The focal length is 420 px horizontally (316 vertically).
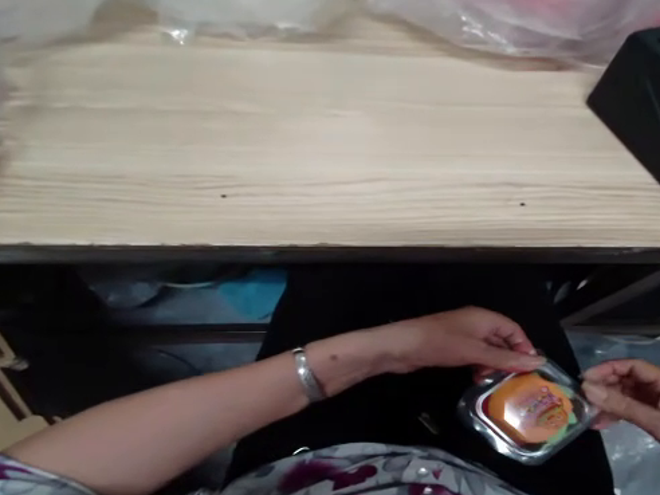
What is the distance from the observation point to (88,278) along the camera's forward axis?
2.955 ft

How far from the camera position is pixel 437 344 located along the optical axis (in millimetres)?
261

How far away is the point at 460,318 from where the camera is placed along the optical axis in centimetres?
27.8

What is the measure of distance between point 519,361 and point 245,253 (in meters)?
0.217

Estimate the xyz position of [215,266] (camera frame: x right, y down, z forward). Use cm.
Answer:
(-24.5, 6.6, 103.1)

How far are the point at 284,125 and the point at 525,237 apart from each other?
8.24 inches

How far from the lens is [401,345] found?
259 millimetres

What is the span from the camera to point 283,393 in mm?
261

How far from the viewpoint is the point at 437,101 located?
36.2 cm

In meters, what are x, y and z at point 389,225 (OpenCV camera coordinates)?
(0.041, -0.019, 0.296)

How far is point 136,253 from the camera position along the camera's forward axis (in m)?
0.318

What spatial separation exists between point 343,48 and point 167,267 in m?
0.716

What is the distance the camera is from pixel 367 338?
10.55 inches

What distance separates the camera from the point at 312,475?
0.276m

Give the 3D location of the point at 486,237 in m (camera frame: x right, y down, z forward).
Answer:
(0.107, -0.010, 0.281)
